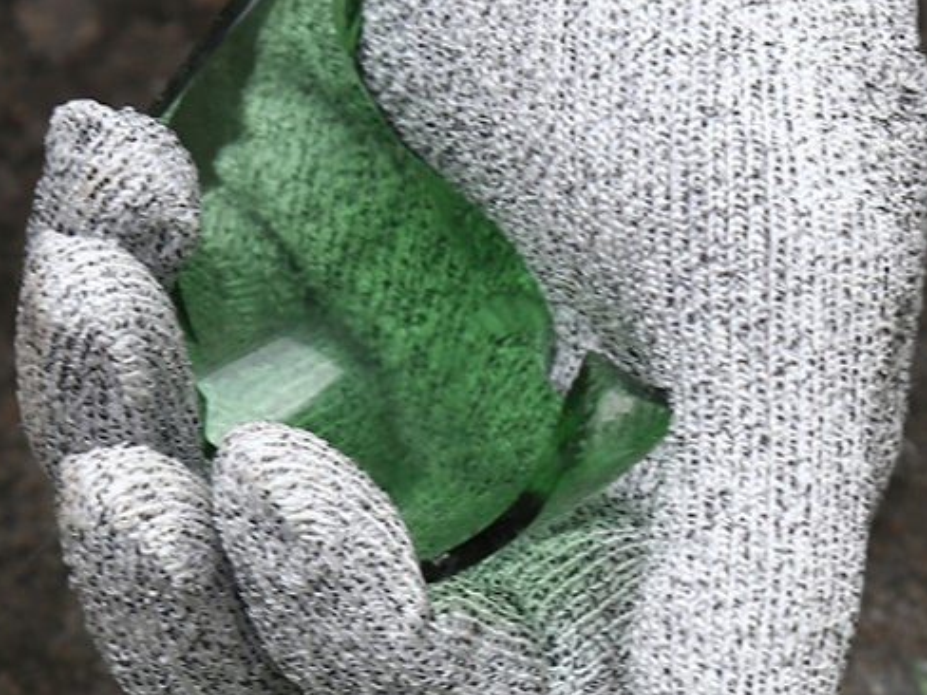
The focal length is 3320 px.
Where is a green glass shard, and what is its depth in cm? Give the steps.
Pixel: (373, 278)
Edges: (219, 21), (521, 528)
Span in the image = sqrt((521 - 219)^2 + (528 - 21)^2) = 590 px
Real span: about 8.2 cm
Distance from the camera = focal length * real span / span in the image = 3320 * 8.2 / 590 = 46.1 cm
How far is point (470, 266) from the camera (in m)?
0.457
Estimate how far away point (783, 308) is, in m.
0.424
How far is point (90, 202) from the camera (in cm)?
43.2
